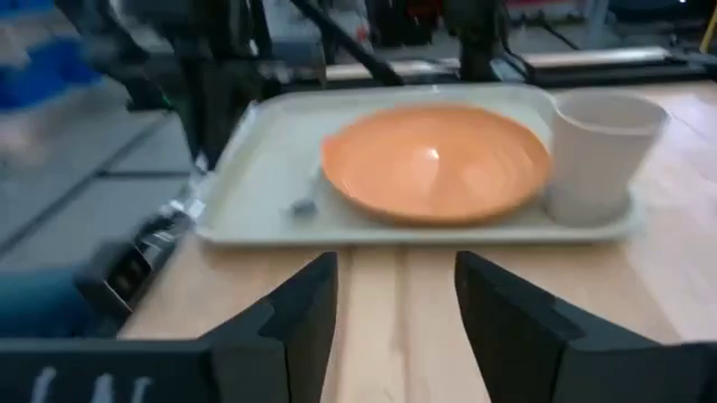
(1) Was the camera aimed too far right to have the cup at (594, 139) centred?
Solution: no
(2) In the camera view, is neither 'the gripper is left of the cup at (594, 139)' nor 'the cup at (594, 139) is right of the gripper' false?
Solution: yes
